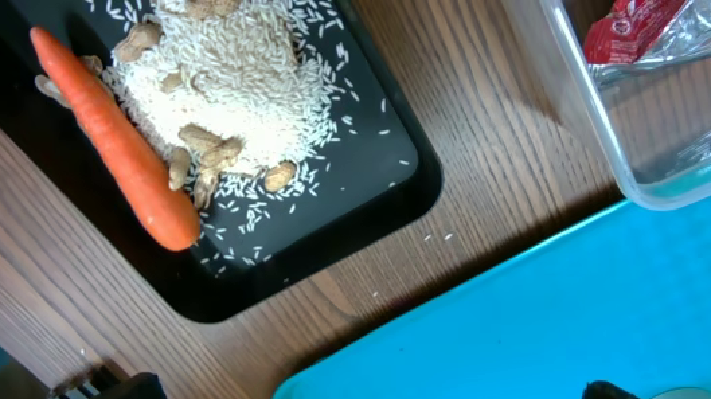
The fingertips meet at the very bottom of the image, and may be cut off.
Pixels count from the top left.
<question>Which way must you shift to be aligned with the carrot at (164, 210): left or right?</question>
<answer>Left, no doubt.</answer>
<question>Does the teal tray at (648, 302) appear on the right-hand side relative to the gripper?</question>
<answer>yes</answer>
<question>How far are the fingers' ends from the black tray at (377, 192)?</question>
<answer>Estimated at 195 mm.</answer>
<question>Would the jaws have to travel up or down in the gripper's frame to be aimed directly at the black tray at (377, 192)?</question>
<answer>Move down.</answer>
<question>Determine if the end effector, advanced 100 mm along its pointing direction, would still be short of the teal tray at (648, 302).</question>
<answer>yes</answer>
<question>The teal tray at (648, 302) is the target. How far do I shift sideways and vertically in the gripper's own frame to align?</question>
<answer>Go 198 mm to the right and 104 mm down.</answer>
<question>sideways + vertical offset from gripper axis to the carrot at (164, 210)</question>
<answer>The in-plane displacement from the gripper axis to the carrot at (164, 210) amounts to 123 mm to the left and 23 mm down.</answer>
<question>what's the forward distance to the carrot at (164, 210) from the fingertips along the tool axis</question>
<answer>Something like 167 mm.</answer>
